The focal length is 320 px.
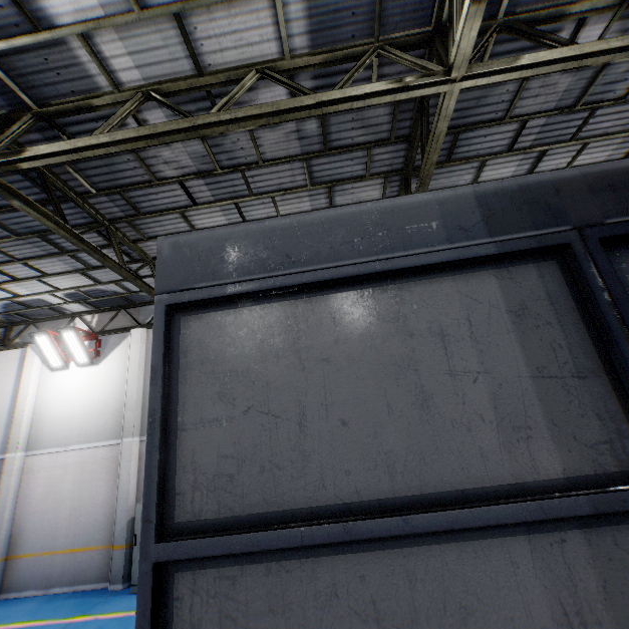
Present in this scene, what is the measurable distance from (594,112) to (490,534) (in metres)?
9.22

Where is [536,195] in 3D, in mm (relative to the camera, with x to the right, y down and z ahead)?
(1059, -571, 1529)

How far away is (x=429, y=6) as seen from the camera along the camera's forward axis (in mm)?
4756

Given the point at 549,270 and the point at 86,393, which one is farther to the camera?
the point at 86,393

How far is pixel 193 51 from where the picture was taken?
192 inches

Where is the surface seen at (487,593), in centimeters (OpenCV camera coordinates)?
(59, 95, 109)

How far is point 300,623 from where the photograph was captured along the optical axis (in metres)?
1.12

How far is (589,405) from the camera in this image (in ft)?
4.11

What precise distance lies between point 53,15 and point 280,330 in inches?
238

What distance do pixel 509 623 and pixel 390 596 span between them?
0.39 metres

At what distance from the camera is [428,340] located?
1.40 meters

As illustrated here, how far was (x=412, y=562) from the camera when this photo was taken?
1.14m

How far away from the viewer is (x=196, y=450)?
4.44ft

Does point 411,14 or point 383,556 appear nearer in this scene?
point 383,556

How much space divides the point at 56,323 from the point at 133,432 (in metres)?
5.94

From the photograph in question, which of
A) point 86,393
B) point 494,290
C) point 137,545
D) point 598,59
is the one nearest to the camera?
point 494,290

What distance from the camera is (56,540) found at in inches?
399

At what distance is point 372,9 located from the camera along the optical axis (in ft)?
15.5

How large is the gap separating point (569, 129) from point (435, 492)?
30.6 ft

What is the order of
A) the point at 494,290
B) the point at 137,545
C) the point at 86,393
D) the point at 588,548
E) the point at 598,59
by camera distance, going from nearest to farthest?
the point at 588,548
the point at 494,290
the point at 598,59
the point at 137,545
the point at 86,393

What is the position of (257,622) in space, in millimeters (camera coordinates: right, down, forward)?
(-202, 1087, 1133)

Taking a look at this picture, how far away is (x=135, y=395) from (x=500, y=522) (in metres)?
12.4

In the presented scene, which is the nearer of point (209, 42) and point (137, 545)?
point (209, 42)
